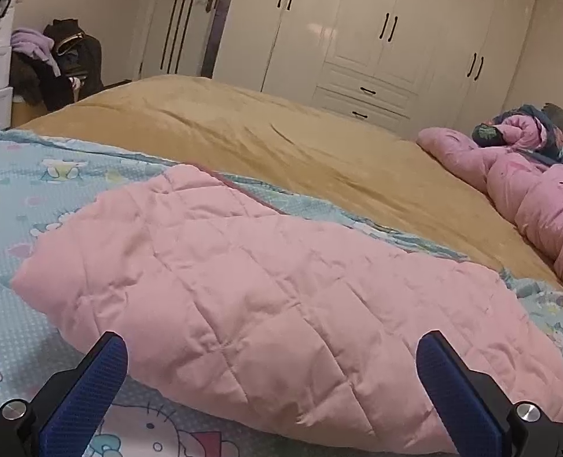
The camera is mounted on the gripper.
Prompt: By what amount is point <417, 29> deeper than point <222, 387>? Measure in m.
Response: 2.047m.

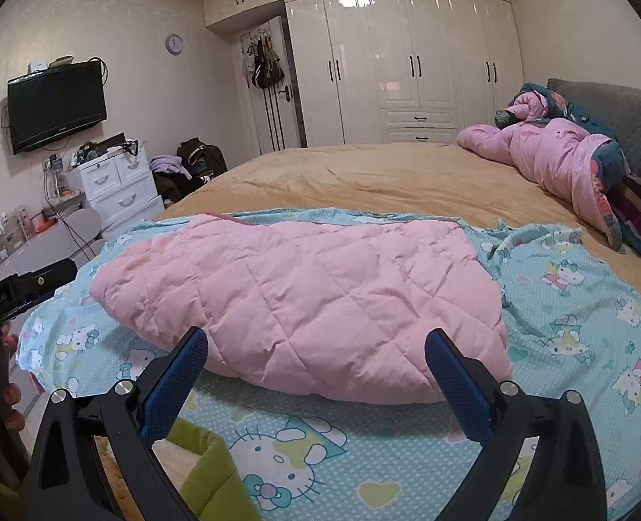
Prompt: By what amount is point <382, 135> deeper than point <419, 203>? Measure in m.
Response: 1.737m.

